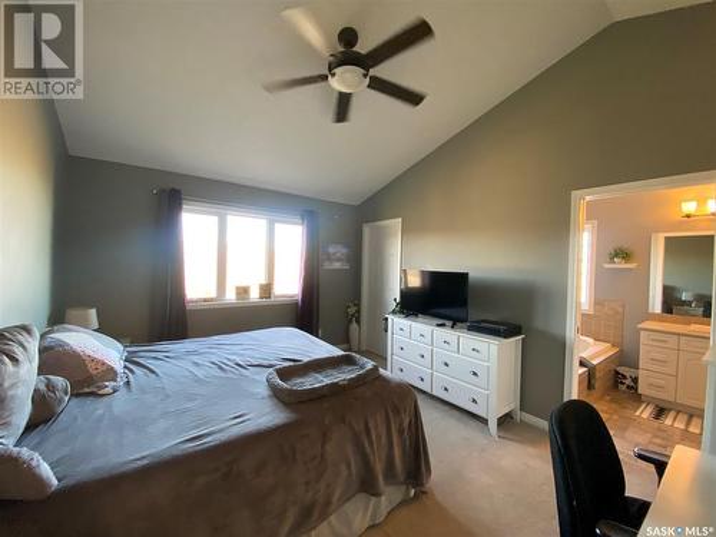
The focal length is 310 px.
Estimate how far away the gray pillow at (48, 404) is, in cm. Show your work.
Endpoints: (40, 375), (40, 425)
True size ~ 22.7 cm
Apparent size = 425 - 375 = 50 px
Distance = focal length * true size / apparent size = 310 * 22.7 / 50 = 140.7 cm
